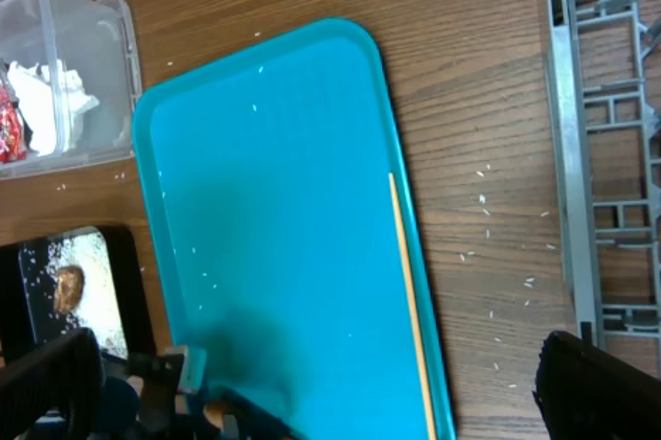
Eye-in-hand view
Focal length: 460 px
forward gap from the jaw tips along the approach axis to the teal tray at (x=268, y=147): 35 cm
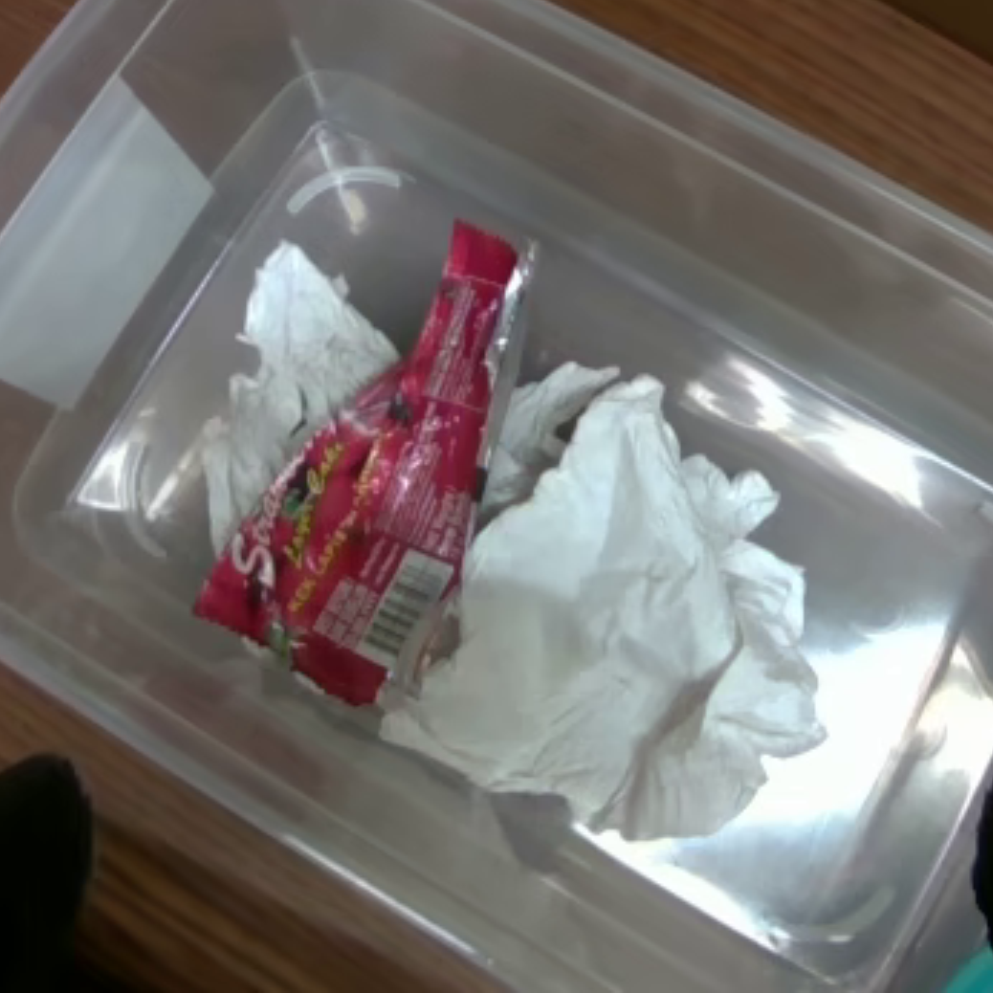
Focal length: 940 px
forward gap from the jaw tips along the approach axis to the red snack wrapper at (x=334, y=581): 15 cm
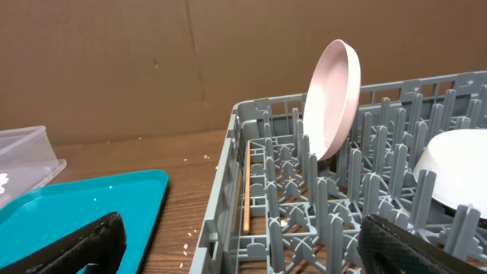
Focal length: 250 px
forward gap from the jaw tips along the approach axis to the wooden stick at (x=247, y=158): 32 cm
